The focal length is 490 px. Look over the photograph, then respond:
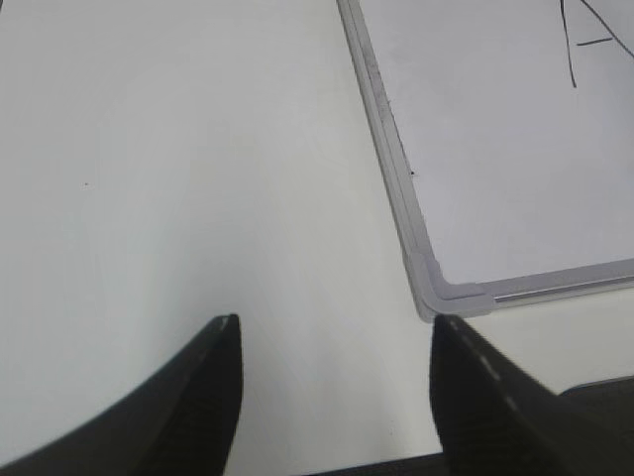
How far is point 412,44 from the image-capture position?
454mm

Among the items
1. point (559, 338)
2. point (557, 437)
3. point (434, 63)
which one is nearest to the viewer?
point (557, 437)

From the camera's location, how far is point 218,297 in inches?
13.62

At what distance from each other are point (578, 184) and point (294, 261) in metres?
0.224

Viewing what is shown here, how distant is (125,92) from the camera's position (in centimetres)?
44.4

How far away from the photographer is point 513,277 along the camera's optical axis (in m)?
0.342

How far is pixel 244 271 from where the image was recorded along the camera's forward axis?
355 millimetres

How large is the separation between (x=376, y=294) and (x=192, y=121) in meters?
0.220

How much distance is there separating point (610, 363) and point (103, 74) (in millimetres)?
469

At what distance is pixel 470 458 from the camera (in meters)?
0.092

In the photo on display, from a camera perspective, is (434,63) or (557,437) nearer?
(557,437)

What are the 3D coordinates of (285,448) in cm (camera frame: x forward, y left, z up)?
(29.8, 1.9, -13.8)

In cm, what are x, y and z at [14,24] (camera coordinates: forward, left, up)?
(49.5, 30.5, 19.9)

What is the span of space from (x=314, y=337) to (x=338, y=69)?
0.248m

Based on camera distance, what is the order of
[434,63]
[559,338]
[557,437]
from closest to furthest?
[557,437], [559,338], [434,63]

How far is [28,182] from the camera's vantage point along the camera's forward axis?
1.314 feet

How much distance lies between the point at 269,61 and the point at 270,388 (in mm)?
292

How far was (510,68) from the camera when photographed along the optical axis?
434mm

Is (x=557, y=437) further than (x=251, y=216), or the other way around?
(x=251, y=216)

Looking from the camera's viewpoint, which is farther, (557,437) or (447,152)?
(447,152)

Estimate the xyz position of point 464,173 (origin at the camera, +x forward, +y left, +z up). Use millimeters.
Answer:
(385, -116, 38)

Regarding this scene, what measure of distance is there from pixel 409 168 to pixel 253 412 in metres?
0.214

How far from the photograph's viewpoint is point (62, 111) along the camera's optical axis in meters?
0.436
